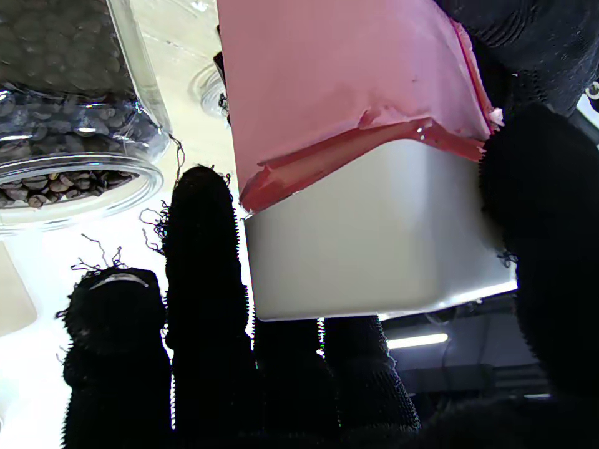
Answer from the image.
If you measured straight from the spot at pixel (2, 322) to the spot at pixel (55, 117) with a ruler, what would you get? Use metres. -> Somewhere around 0.397 metres.
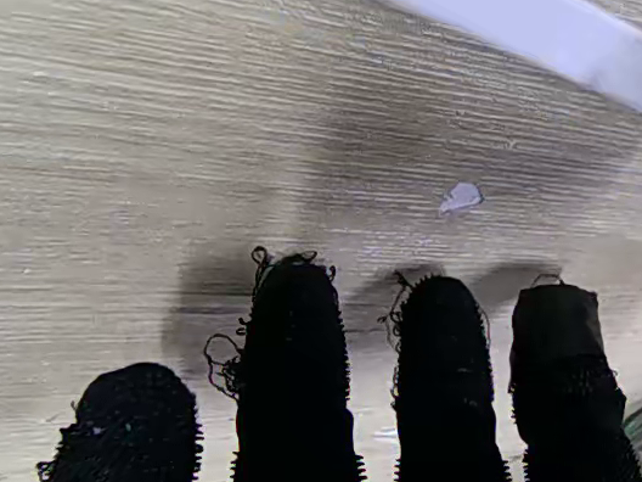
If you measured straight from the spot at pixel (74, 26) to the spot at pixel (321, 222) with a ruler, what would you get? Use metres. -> Somewhere around 0.052 metres.
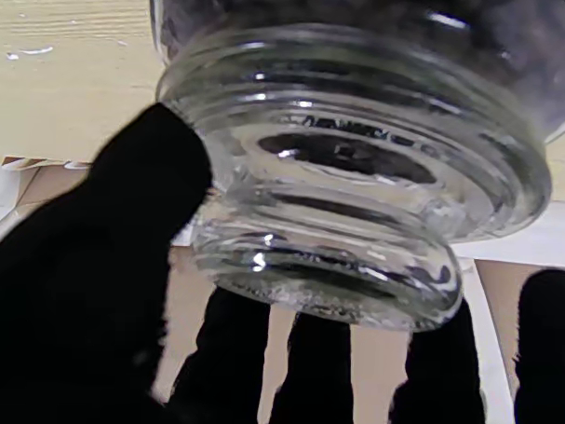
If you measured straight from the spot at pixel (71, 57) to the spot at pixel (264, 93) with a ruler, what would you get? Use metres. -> Somewhere around 0.383 metres.
